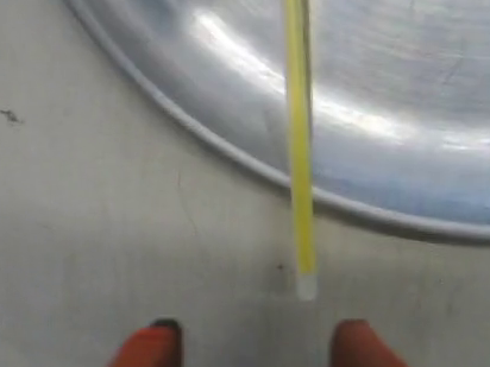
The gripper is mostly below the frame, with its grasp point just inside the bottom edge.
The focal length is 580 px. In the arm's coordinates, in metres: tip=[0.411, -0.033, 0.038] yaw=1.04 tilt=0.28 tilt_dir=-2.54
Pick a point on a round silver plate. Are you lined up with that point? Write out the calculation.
Round silver plate: at (476, 67)
Where the gripper would land: (301, 281)
Offset right in the image ≈ 0.041 m
Offset up in the image ≈ 0.059 m
Image right, in the arm's axes = (cos(yaw), sin(yaw)) = (cos(1.04), sin(1.04)) = (0.506, 0.862)
Image up, in the arm's axes = (-sin(yaw), cos(yaw)) = (-0.862, 0.506)
Move = offset right · image right + offset up · image up = 0.041 · (0.506, 0.862) + 0.059 · (-0.862, 0.506) = (-0.030, 0.065) m
Goal = tip + move = (0.411, -0.033) + (-0.030, 0.065) = (0.381, 0.032) m
Length of the move = √((-0.030)² + 0.065²) = 0.072 m
Lined up (within 0.02 m)? 0.072 ≥ 0.02, so no
